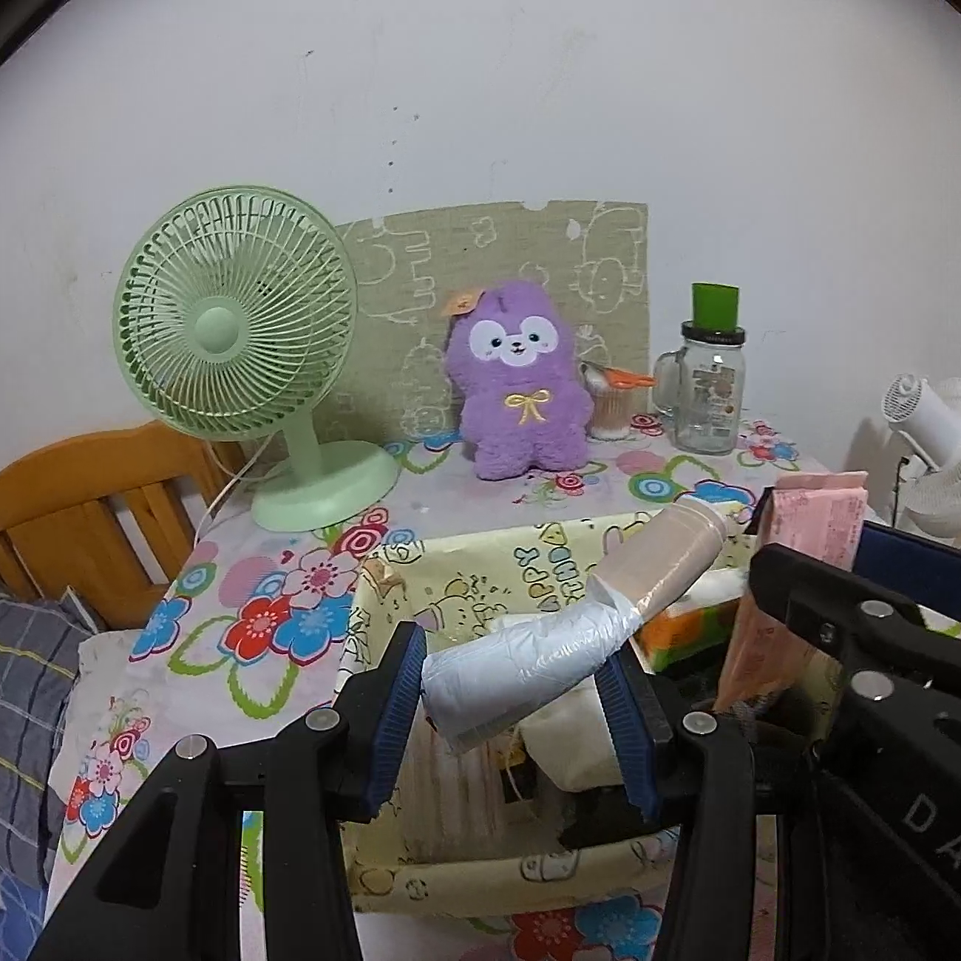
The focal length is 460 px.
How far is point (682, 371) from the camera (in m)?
0.447
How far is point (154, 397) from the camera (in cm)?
29.2
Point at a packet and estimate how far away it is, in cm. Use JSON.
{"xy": [815, 520], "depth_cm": 10.8}
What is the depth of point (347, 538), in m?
0.399
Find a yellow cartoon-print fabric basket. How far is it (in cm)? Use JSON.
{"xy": [502, 879], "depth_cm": 8.8}
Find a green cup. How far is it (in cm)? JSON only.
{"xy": [715, 308], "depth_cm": 39.5}
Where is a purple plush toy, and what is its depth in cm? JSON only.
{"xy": [521, 389], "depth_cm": 43.3}
